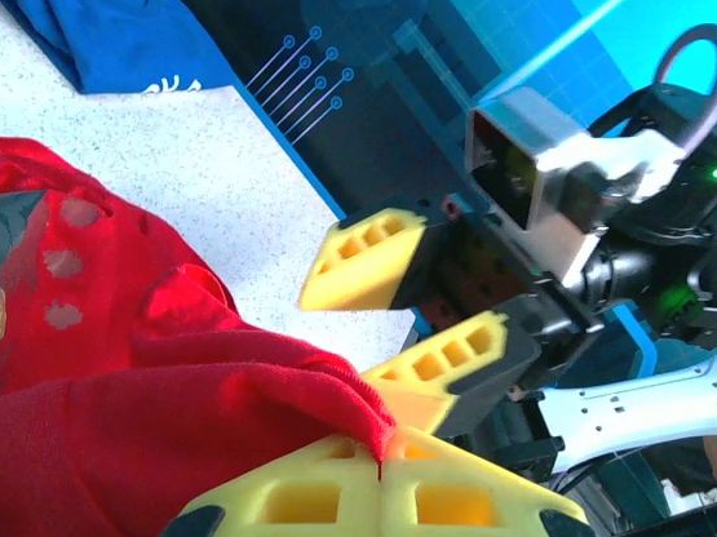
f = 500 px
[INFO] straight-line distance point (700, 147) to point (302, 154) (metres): 0.627
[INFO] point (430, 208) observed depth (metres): 0.236
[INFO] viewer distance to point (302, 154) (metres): 0.777
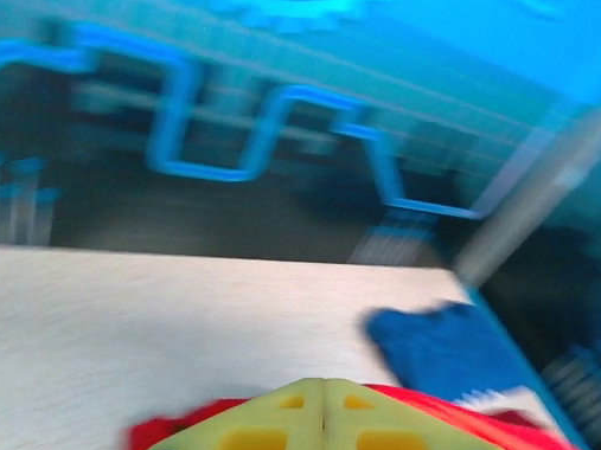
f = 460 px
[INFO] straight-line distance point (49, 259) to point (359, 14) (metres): 0.475
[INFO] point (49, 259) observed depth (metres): 0.580
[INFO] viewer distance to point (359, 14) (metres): 0.520
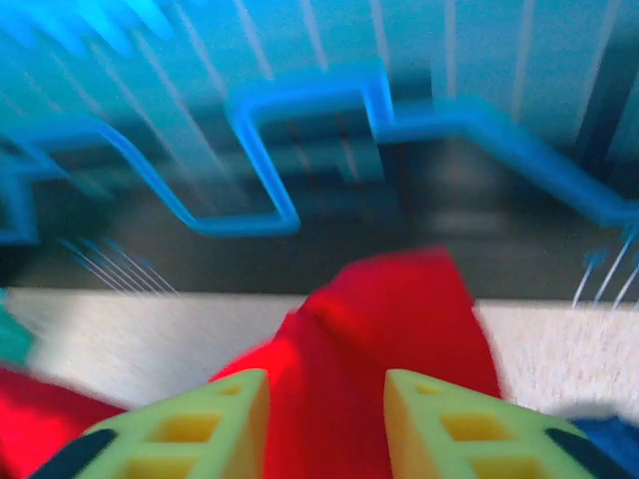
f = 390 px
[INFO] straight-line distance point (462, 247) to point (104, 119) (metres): 0.325
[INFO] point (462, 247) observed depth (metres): 0.362
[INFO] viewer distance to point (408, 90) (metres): 0.241
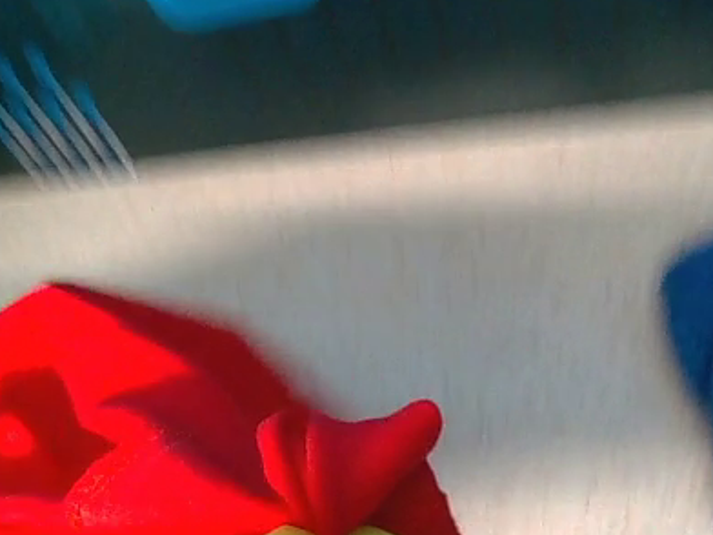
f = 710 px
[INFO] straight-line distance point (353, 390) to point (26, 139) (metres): 0.412
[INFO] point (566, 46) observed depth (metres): 0.485
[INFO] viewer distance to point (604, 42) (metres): 0.479
